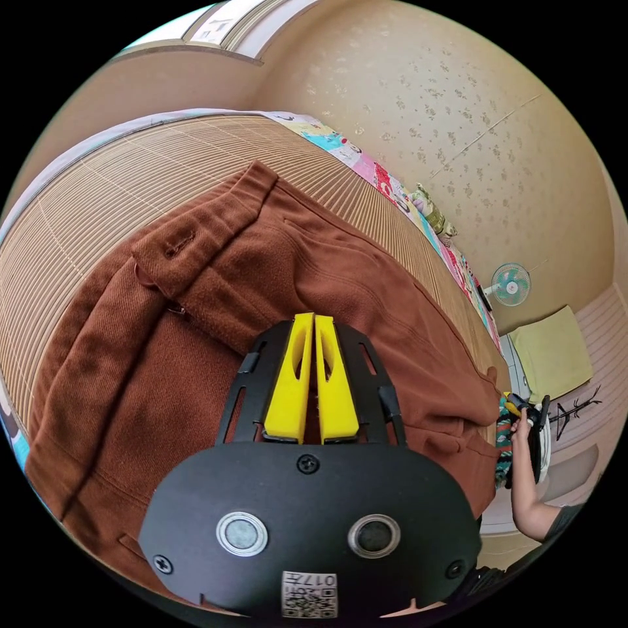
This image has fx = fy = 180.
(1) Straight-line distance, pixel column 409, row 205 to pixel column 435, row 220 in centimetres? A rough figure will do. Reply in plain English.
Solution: Close to 33 centimetres.
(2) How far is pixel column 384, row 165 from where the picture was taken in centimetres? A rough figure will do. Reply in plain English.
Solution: That's 107 centimetres.
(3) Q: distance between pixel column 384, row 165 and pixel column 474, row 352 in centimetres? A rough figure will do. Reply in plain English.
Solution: Estimated: 145 centimetres.
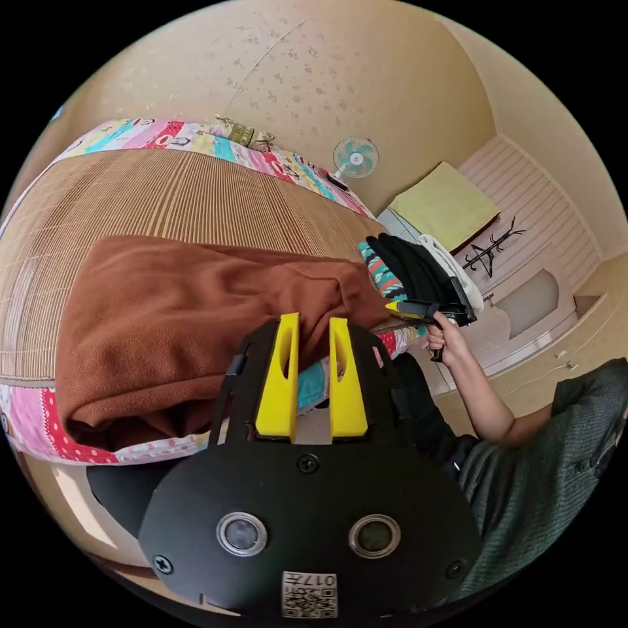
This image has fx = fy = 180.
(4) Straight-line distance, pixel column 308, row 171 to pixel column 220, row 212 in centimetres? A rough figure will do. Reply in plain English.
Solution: Close to 124 centimetres.
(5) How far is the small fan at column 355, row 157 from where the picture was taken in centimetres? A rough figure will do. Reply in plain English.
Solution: That's 124 centimetres.
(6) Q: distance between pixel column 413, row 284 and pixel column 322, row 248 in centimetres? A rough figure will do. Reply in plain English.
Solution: Estimated: 37 centimetres.
